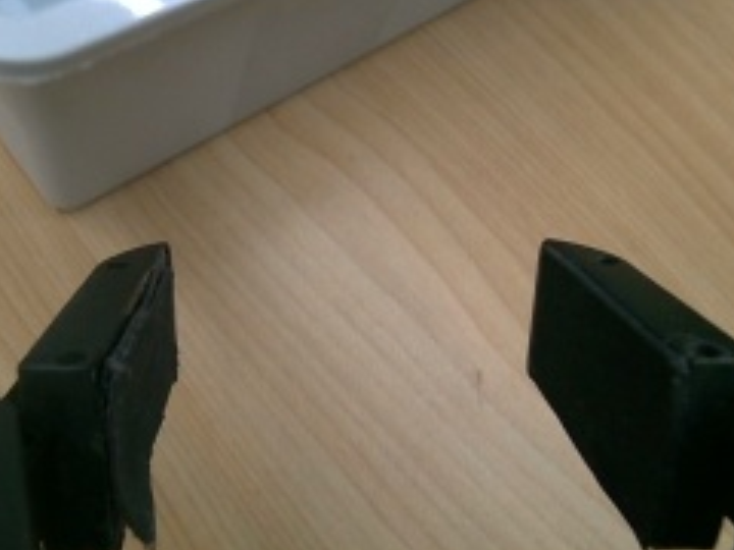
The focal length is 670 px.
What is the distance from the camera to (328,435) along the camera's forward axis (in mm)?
173

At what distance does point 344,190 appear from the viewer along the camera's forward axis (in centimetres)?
20.0

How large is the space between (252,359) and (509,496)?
0.251ft

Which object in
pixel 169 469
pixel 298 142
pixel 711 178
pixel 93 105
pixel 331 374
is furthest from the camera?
pixel 711 178

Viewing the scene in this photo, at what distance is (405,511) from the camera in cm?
17.2

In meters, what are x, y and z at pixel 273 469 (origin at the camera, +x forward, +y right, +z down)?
(0.165, -0.023, 0.048)

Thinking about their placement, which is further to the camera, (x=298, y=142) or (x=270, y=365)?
(x=298, y=142)

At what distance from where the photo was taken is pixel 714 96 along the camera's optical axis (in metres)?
0.267

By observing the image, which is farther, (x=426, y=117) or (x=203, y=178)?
(x=426, y=117)

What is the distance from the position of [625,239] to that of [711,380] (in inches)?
6.47

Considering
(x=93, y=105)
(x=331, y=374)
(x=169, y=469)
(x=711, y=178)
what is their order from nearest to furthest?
(x=93, y=105) → (x=169, y=469) → (x=331, y=374) → (x=711, y=178)

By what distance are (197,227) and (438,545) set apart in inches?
4.09

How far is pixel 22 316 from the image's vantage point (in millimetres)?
159

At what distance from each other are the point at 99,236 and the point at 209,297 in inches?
1.33

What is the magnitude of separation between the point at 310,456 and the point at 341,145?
0.094m

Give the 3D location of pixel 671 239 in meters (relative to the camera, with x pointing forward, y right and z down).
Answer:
(0.232, 0.101, -0.012)

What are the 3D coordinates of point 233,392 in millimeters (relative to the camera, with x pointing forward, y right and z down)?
(169, -34, 30)

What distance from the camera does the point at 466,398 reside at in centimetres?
18.8

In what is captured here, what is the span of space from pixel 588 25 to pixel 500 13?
0.124ft

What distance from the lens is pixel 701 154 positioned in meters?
0.252

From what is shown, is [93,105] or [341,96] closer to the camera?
[93,105]

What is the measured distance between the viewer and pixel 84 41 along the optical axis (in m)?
0.106

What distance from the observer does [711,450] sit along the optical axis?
0.241 feet
